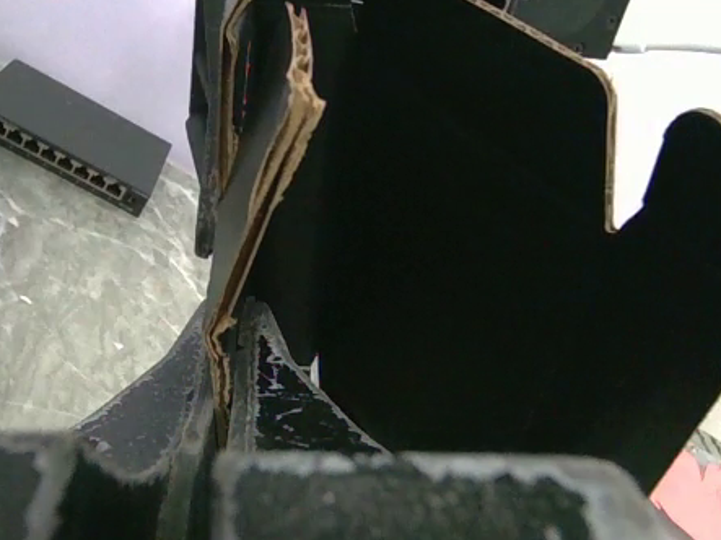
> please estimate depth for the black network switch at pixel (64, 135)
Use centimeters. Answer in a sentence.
The distance between the lens and the black network switch at pixel (64, 135) is 54.4 cm.
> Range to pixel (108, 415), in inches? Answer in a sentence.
The depth of pixel (108, 415) is 3.3 in.
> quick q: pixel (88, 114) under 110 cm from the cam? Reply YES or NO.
YES.
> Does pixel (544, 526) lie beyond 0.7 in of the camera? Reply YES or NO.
YES.
